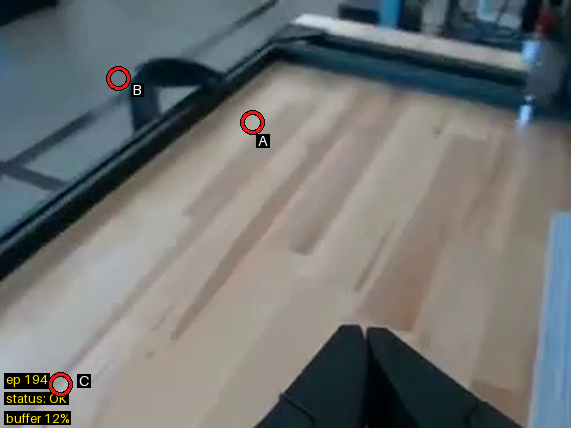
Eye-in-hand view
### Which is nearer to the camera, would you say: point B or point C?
Point C.

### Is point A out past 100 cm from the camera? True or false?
False.

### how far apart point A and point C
34.6 cm.

